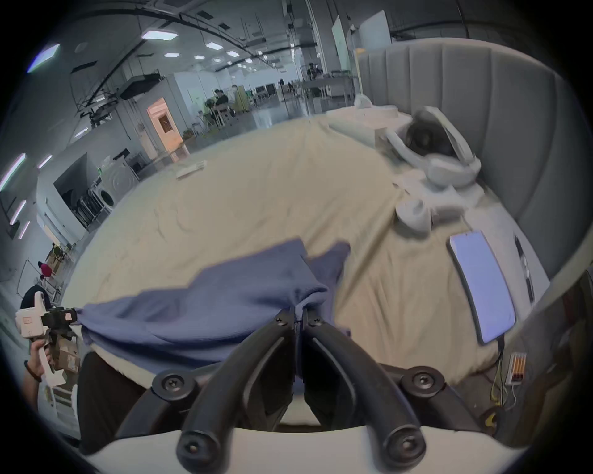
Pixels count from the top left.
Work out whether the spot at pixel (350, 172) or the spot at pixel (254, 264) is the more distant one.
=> The spot at pixel (350, 172).
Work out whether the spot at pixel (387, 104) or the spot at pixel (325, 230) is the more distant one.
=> The spot at pixel (387, 104).
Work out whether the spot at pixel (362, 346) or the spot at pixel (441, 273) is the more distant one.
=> The spot at pixel (441, 273).
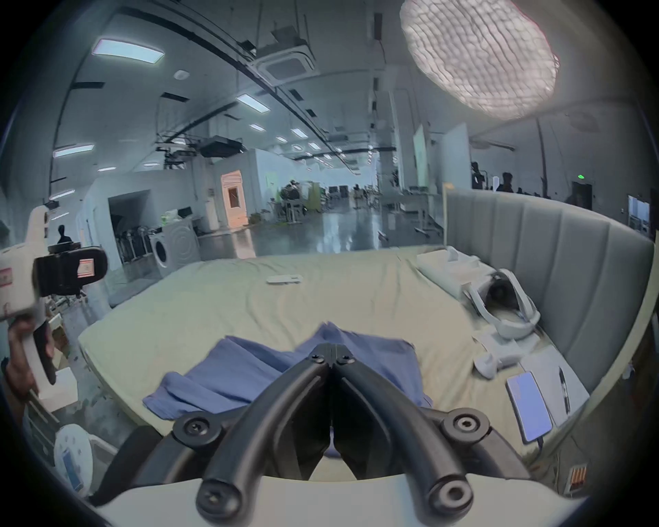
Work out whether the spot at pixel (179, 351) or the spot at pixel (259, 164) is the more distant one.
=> The spot at pixel (259, 164).
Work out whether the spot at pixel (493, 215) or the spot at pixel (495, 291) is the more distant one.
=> The spot at pixel (493, 215).
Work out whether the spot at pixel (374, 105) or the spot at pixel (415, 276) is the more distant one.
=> The spot at pixel (374, 105).
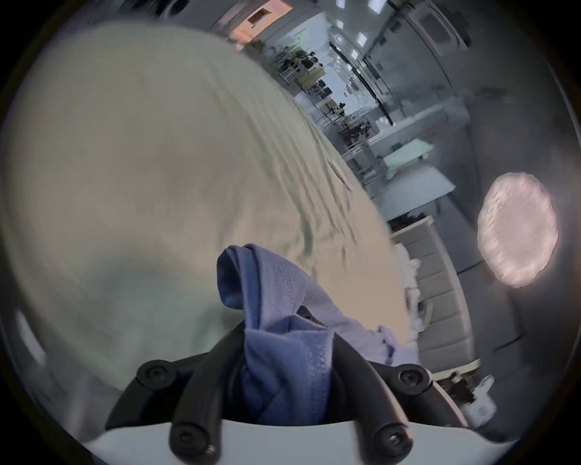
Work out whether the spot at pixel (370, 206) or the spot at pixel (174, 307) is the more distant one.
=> The spot at pixel (370, 206).
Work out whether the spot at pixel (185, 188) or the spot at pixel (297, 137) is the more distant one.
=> The spot at pixel (297, 137).
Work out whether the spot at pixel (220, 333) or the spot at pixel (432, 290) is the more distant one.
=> The spot at pixel (432, 290).
